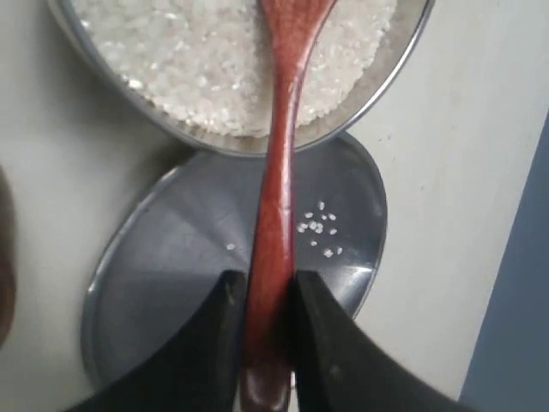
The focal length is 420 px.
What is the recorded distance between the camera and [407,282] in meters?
0.387

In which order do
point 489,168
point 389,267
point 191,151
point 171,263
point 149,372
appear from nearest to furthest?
1. point 149,372
2. point 191,151
3. point 171,263
4. point 389,267
5. point 489,168

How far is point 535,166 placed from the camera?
44.5 cm

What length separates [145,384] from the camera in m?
0.065

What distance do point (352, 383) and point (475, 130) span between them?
1.092 ft

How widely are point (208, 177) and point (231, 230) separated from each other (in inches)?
1.65

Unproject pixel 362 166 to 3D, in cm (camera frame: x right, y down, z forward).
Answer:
(5.4, -1.4, 25.6)

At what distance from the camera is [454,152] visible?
34.5cm

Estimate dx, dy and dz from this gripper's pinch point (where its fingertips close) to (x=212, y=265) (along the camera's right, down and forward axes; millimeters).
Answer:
(-33, 11, 115)

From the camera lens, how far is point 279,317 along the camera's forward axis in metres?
0.106

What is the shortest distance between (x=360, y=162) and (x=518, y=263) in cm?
34.5

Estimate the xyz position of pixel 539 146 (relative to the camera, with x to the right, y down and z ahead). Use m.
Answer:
(0.271, -0.043, 0.435)

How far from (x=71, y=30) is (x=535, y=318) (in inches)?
22.22

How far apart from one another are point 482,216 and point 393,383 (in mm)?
405

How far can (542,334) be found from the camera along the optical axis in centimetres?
49.7

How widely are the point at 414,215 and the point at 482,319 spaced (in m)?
0.290

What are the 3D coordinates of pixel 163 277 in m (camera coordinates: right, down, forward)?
(-0.056, 0.046, 0.217)

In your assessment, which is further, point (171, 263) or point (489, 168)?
point (489, 168)

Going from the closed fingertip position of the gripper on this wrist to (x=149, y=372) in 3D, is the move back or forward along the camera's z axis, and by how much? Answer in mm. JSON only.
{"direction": "back", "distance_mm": 51}

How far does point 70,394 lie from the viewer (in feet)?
0.708

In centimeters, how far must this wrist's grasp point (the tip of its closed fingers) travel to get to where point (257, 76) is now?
7.2

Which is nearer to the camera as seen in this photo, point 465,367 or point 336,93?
point 336,93

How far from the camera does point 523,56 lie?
13.75 inches

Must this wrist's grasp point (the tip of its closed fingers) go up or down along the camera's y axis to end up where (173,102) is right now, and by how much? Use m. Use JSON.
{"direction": "up", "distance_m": 0.058}

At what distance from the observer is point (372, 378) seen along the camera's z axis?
6.8 cm

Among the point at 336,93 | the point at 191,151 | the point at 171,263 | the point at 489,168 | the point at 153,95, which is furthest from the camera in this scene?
the point at 489,168

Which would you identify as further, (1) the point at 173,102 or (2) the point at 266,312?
(1) the point at 173,102
